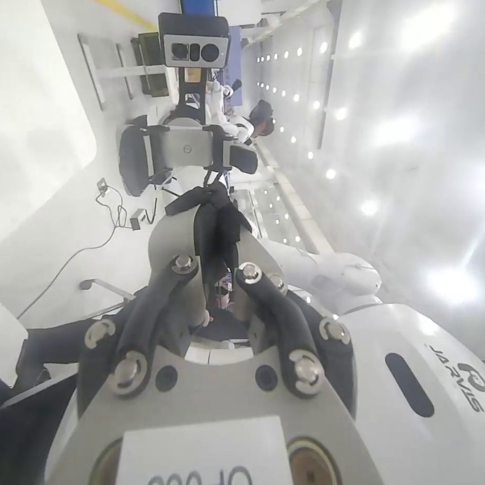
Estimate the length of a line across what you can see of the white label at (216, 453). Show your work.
Real span ≈ 3.3 cm
Edges: (121, 453), (286, 453)
Apparent span = 286 - 121 = 165 px
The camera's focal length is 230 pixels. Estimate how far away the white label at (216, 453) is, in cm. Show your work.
Distance = focal length * real span / apparent span = 230 * 3.3 / 165 = 4.6 cm
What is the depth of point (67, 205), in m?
1.392
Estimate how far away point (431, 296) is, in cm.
367.1
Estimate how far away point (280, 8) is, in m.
5.761
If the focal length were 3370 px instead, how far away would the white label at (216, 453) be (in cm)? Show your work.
Distance = focal length * real span / apparent span = 3370 * 3.3 / 165 = 67.4 cm
